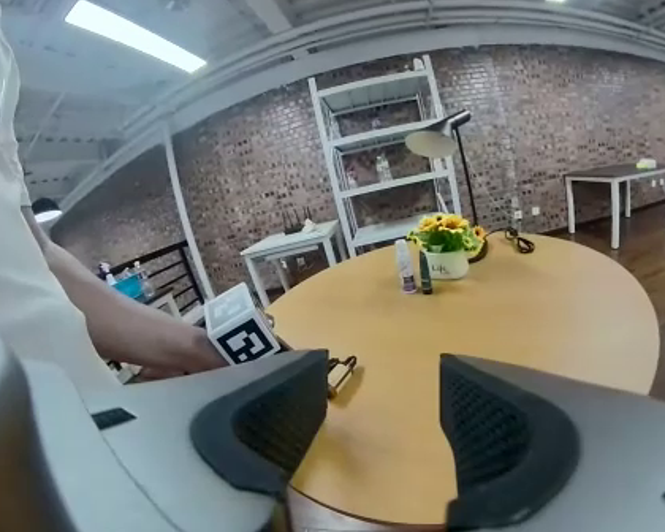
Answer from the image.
<question>what's the real distance the point at (198,224) to the point at (478,214)
In feet, please.</question>
<answer>The 3D distance between the point at (198,224) and the point at (478,214) comes to 12 feet.</answer>
<question>what's the real distance the point at (282,84) to the point at (398,89)
In feet, please.</question>
<answer>The 3D distance between the point at (282,84) and the point at (398,89) comes to 4 feet.</answer>
<question>what's the real distance the point at (551,281) to the point at (407,62)
In feet, please.</question>
<answer>The 3D distance between the point at (551,281) and the point at (407,62) comes to 9 feet.</answer>
<question>depth from camera for the point at (282,84)
In feet, please.</question>
<answer>The depth of the point at (282,84) is 8 feet.</answer>
<question>depth from camera for the point at (168,193)
In feet, please.</question>
<answer>The distance from the camera to the point at (168,193) is 10 feet.</answer>
<question>What depth would a depth sensor at the camera report for the point at (398,89)? In feet, please.</question>
<answer>The range from the camera to the point at (398,89) is 6 feet.</answer>
<question>Depth estimate for the point at (407,62), please. In feet, please.</question>
<answer>The point at (407,62) appears at a camera distance of 6 feet.</answer>
<question>What's the camera depth reading for the point at (478,214)? In feet, please.</question>
<answer>From the viewpoint of this photo, the point at (478,214) is 8 feet away.</answer>
